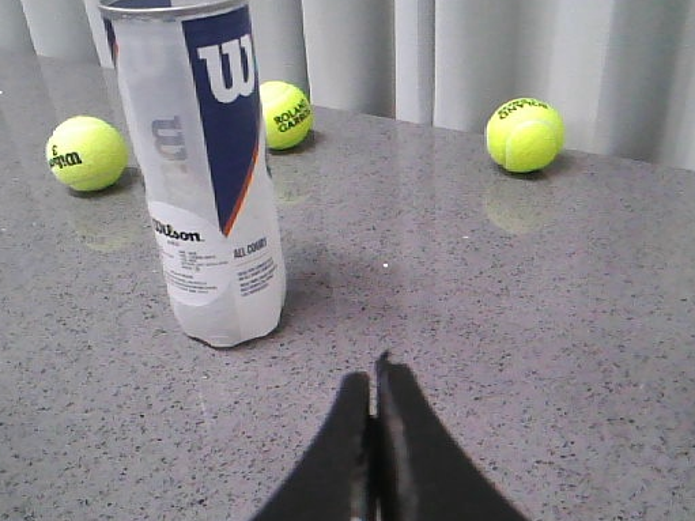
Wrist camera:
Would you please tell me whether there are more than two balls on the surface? Yes, there are three balls on the surface.
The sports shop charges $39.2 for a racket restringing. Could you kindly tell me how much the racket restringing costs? It costs $39.2.
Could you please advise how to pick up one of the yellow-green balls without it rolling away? Please close the gripper gently and evenly around the ball's middle, so that it isn't nudged to one side.
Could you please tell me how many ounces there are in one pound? 16 ounces
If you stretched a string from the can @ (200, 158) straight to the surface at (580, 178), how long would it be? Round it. Just about 38 cm.
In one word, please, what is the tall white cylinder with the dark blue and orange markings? Can
